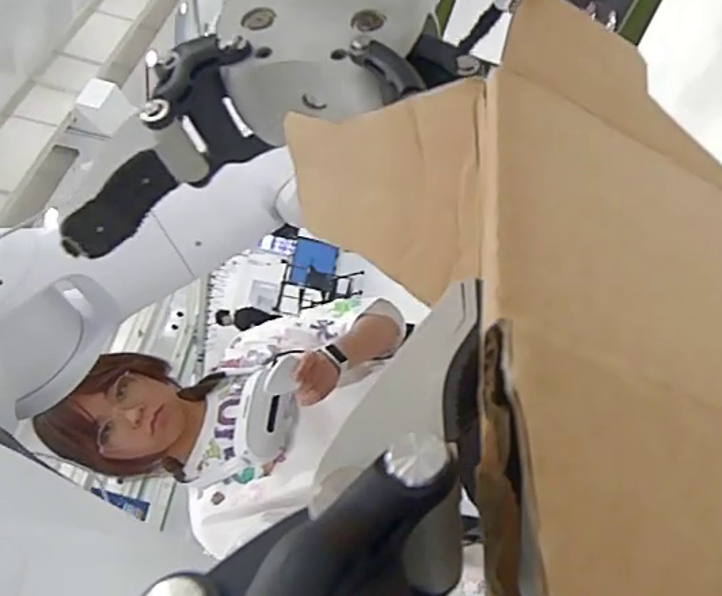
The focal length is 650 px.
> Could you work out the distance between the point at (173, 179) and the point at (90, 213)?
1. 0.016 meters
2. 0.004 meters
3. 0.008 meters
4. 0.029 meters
4
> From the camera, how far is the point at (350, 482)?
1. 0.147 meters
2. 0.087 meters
2
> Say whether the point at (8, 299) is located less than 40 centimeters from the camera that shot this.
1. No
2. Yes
1
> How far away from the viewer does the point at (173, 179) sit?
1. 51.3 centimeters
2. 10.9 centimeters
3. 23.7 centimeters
3
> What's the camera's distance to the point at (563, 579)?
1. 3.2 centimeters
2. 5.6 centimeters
2
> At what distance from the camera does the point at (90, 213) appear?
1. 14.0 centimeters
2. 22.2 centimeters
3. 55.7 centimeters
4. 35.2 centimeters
2
